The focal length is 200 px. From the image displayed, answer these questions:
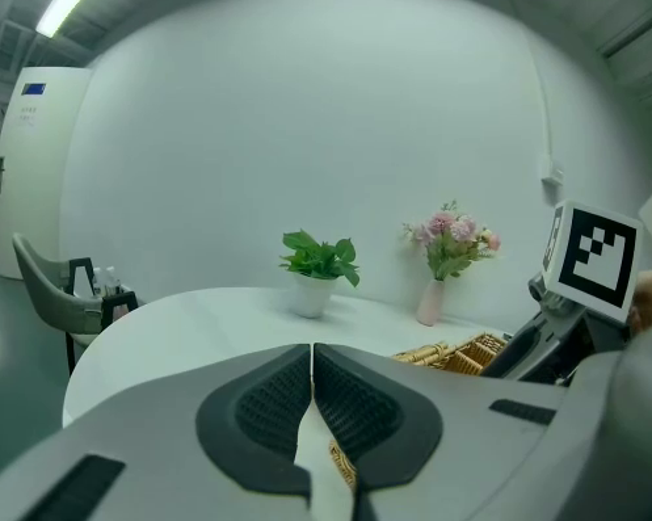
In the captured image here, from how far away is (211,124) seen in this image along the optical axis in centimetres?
60.4

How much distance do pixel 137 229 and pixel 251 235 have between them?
2.143 ft

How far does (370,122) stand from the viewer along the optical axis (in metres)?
0.551

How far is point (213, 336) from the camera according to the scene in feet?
0.995

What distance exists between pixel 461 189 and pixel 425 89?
36.9cm

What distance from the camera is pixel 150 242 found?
706mm

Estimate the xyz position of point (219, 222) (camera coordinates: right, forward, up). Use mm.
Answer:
(-384, 651, 136)

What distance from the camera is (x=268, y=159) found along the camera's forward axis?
1.975 ft

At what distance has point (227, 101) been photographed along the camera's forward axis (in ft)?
1.919

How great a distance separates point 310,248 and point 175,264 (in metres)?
0.655

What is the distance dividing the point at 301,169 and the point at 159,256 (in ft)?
2.355

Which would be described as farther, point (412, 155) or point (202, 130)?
point (202, 130)

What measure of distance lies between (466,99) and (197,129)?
1.032 metres

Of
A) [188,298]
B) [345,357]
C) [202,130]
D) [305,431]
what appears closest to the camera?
[345,357]

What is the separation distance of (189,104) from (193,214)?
510mm

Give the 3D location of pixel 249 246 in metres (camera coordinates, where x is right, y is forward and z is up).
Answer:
(-0.261, 0.650, 0.048)

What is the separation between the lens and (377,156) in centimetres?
56.7

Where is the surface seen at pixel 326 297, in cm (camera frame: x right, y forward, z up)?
(0.0, 43.7, -8.2)

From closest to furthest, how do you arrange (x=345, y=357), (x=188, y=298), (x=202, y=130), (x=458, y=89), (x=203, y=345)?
(x=345, y=357) → (x=203, y=345) → (x=188, y=298) → (x=458, y=89) → (x=202, y=130)

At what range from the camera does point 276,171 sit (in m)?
0.605

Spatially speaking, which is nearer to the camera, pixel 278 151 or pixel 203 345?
pixel 203 345

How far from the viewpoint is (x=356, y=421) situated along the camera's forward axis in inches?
2.74

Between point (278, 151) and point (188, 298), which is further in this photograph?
point (278, 151)
